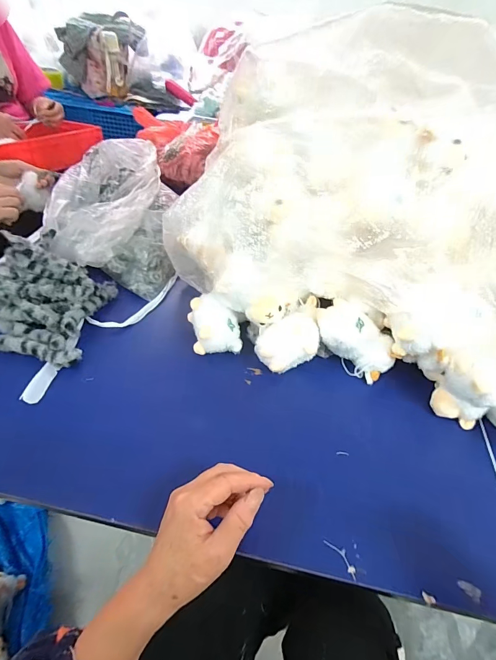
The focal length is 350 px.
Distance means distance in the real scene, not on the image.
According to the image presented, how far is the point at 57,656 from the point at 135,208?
53.3 cm

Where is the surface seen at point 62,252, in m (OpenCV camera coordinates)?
(-0.272, -0.114, 0.510)

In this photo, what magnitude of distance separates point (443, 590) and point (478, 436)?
0.192 meters

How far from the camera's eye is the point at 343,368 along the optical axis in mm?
486

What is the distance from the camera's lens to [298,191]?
419mm

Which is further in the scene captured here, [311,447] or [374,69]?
[374,69]

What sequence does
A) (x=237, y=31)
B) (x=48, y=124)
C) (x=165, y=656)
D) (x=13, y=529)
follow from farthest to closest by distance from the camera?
(x=237, y=31) → (x=48, y=124) → (x=13, y=529) → (x=165, y=656)

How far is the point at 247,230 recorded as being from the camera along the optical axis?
0.426 metres

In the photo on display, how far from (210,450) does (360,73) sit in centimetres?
59.9

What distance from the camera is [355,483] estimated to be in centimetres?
38.1

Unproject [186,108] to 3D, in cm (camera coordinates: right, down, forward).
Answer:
(-25.2, -91.9, 143.6)

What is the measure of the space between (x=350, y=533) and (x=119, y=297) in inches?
17.60

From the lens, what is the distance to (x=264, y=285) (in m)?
0.440

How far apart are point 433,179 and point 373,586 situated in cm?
41.4

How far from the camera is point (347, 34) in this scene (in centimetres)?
51.4

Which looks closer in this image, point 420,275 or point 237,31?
point 420,275

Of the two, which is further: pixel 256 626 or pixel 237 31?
pixel 237 31

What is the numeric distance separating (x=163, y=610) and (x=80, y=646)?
0.220ft

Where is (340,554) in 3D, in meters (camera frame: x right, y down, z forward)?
(0.087, 0.211, 0.326)

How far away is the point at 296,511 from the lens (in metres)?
0.357

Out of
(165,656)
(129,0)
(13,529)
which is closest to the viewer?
(165,656)

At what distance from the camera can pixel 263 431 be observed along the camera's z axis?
422 mm

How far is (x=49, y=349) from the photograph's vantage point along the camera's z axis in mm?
446
